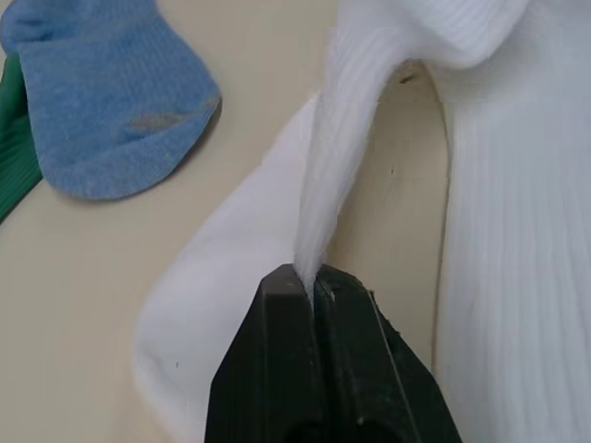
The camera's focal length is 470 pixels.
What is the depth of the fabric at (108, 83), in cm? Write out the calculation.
Physical span ≈ 7.9 cm
Edge pixels: (29, 108), (195, 56)
Span in the image = √((195 − 29)² + (108 − 56)²) = 174 px
Depth = focal length × physical span / span in the image = 470 × 7.9 / 174 = 21.3 cm
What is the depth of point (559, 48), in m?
0.137
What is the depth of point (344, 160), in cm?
10.8
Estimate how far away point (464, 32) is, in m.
0.131
